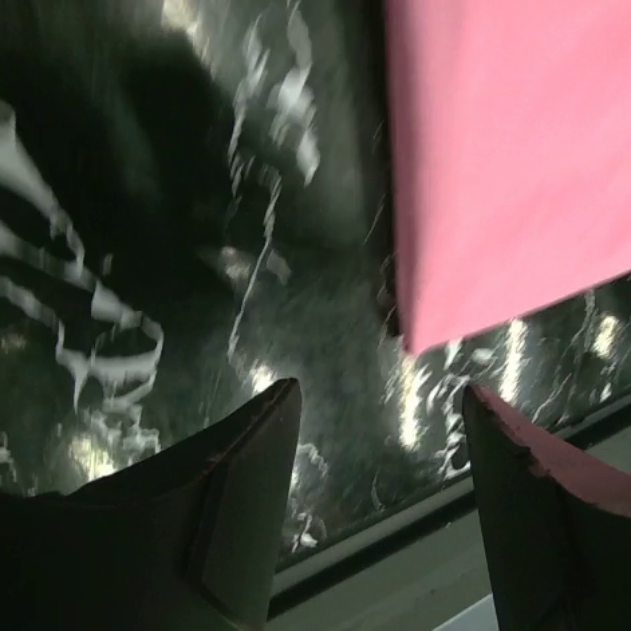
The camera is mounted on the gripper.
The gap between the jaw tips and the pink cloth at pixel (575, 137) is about 10.6 cm.
